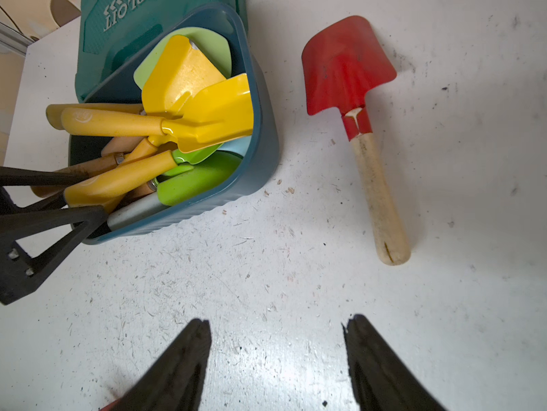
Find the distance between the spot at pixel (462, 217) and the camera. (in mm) ~162 mm.
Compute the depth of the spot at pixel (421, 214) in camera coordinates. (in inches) ~6.8 in.
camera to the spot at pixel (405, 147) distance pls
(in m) ~0.182 m.
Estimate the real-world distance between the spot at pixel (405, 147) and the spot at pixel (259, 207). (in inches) ~5.3 in.
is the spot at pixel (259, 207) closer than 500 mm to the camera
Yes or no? Yes.
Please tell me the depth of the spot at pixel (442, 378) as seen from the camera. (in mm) ~157 mm.
